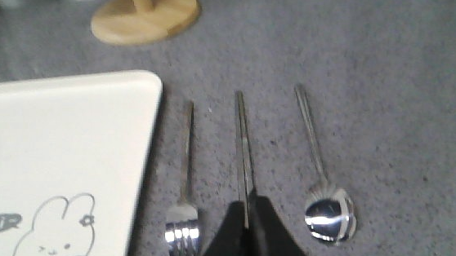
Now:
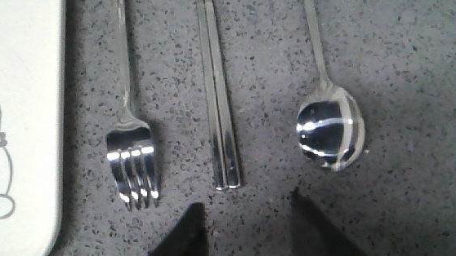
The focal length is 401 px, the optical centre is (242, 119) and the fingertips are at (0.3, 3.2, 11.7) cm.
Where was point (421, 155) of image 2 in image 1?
[403, 235]
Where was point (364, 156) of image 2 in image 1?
[357, 235]
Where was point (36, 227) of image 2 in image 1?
out of view
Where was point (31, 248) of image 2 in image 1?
out of view
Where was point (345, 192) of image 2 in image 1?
out of view
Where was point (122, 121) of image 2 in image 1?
[178, 205]
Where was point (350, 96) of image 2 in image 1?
[345, 193]
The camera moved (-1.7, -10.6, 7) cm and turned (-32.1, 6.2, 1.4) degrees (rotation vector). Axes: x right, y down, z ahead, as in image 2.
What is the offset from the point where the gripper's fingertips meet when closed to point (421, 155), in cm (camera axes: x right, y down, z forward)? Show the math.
Match in image 1: (403, 235)
Lens distortion: small
Corrected for the turn = (403, 235) rotated by (32.1, -6.2, -1.4) degrees = (354, 1)
Disparity in y = 1 − 155 = -154 px
Pixels from centre = 1 − 119 = -118 px
Depth = (focal length × move down − pixels from centre × move ahead) / disparity = (401 × (-10.6) − (-118) × 7) / (-154) = (-4250.6 − (-826)) / (-154) = -3424.6 / (-154) = 22.2 cm
Right of the camera = (x − centre x) × depth / focal length = (421 − 242) × 22.2 / 401 = 9.9 cm
Down from the camera = (y − centre y) × depth / focal length = (155 − 119) × 22.2 / 401 = 2.0 cm
Offset = (right, down, depth) − fingertips = (9.9, 2.0, 22.2) − (0.3, 3.2, 11.7) = (9.6, -1.2, 10.5) cm
Is that point where the fingertips would close? no
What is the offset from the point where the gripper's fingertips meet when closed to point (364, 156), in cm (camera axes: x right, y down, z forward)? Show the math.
Match in image 1: (357, 235)
Lens distortion: small
Corrected for the turn = (357, 235) rotated by (32.1, -6.2, -1.4) degrees = (310, 2)
Disparity in y = 2 − 156 = -154 px
Pixels from centre = 2 − 119 = -117 px
Depth = (focal length × move down − pixels from centre × move ahead) / disparity = (401 × (-10.6) − (-117) × 7) / (-154) = (-4250.6 − (-819)) / (-154) = -3431.6 / (-154) = 22.3 cm
Right of the camera = (x − centre x) × depth / focal length = (364 − 242) × 22.3 / 401 = 6.8 cm
Down from the camera = (y − centre y) × depth / focal length = (156 − 119) × 22.3 / 401 = 2.1 cm
Offset = (right, down, depth) − fingertips = (6.8, 2.1, 22.3) − (0.3, 3.2, 11.7) = (6.5, -1.1, 10.6) cm
Is that point where the fingertips would close? no
